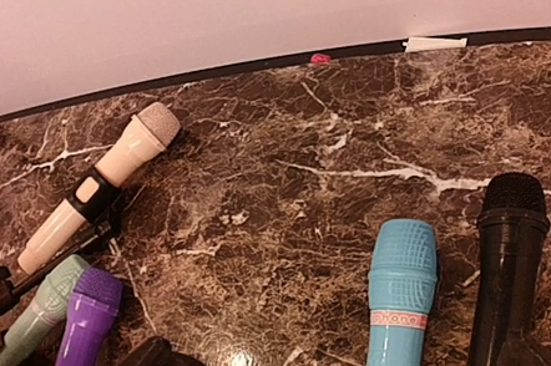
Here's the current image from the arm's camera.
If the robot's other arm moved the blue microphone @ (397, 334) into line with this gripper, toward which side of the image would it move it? Left.
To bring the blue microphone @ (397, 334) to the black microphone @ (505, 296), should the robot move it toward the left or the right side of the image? Right.
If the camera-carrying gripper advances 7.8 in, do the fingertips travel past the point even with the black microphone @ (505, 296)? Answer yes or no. Yes.
